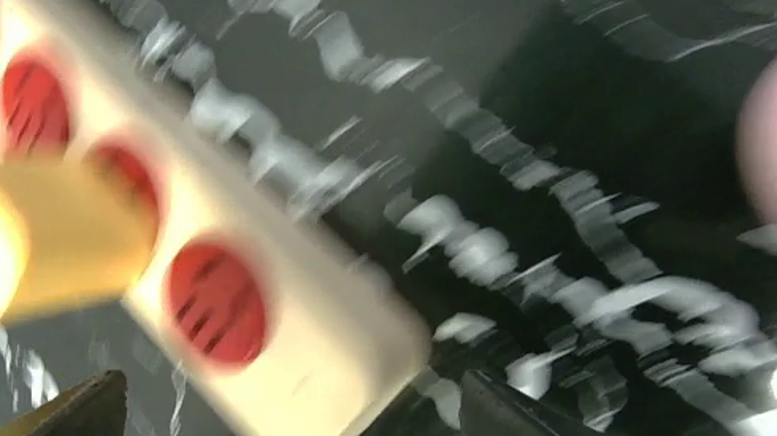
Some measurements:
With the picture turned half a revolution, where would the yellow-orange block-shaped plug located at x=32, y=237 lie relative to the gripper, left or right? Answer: right
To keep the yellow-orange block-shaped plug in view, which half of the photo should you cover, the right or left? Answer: right
